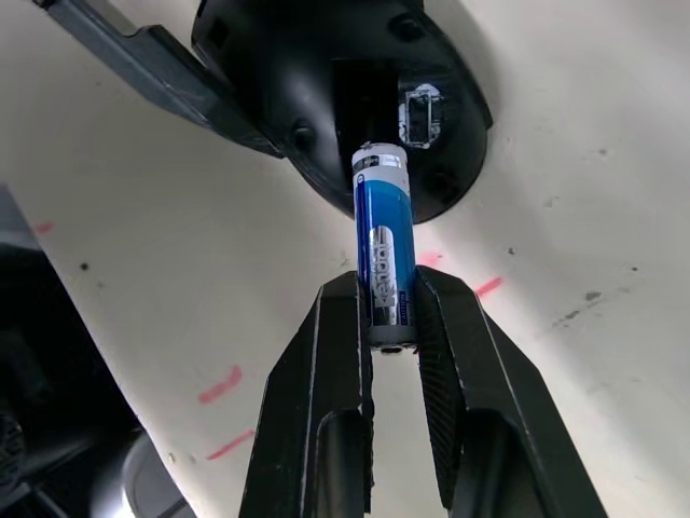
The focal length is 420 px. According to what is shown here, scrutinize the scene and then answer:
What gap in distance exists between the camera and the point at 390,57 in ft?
0.397

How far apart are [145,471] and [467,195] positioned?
10.45 inches

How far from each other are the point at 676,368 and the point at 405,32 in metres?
0.132

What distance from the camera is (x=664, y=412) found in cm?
13.0

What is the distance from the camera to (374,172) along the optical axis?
0.102 meters

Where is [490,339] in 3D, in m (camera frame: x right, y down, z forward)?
(0.024, 0.014, 0.069)

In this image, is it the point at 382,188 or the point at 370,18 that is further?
the point at 370,18

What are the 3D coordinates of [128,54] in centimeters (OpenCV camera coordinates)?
(-5.5, -5.1, 10.6)

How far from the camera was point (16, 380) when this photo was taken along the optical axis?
0.247 meters

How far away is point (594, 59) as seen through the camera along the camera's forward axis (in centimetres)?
13.0

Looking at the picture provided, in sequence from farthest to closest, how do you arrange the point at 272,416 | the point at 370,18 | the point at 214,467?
the point at 214,467 → the point at 370,18 → the point at 272,416

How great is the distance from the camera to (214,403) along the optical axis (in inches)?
6.31

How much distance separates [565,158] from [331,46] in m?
0.081

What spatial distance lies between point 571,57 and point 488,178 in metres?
0.045

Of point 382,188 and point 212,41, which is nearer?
point 382,188

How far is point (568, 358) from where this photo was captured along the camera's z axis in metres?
0.135

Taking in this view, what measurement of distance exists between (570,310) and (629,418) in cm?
3.9

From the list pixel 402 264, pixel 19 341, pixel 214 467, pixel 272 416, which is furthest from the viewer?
pixel 19 341

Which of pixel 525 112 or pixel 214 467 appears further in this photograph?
pixel 214 467

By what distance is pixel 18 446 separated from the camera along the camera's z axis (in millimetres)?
246

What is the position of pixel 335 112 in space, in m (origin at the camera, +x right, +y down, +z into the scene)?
(-0.002, -0.041, 0.122)

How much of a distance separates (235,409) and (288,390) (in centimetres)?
10.8

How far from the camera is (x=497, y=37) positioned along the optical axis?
13.6 cm
